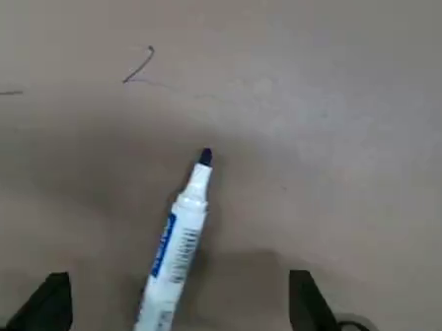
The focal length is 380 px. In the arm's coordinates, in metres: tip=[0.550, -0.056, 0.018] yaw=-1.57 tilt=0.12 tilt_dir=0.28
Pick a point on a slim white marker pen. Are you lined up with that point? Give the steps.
Slim white marker pen: at (169, 282)
Spot straight below the gripper: (185, 270)
Error right in the image ≈ -0.007 m
Error up in the image ≈ -0.005 m
Image right, in the arm's axes = (cos(yaw), sin(yaw)) = (cos(-1.57), sin(-1.57)) = (0.001, -1.000)
Image up, in the arm's axes = (-sin(yaw), cos(yaw)) = (1.000, 0.001)
Move = error right · image right + error up · image up = -0.007 · (0.001, -1.000) + (-0.005) · (1.000, 0.001) = (-0.005, 0.007) m
Goal = tip + move = (0.550, -0.056) + (-0.005, 0.007) = (0.545, -0.049) m
Length of the move = √((-0.005)² + 0.007²) = 0.009 m
Lined up (within 0.02 m)? 0.009 < 0.02, so yes
